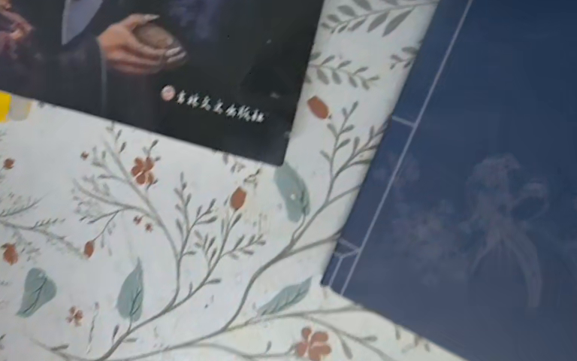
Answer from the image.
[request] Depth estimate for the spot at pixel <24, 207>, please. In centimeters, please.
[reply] ~24.9 centimeters
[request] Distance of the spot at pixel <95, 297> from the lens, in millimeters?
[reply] ~248 millimeters
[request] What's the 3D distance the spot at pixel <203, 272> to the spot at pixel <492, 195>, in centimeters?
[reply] ~12.4 centimeters
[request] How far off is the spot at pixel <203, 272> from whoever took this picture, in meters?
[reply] ~0.234 meters
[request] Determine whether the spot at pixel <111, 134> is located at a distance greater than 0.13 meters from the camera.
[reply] Yep
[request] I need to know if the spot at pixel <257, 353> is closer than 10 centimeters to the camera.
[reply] Nope
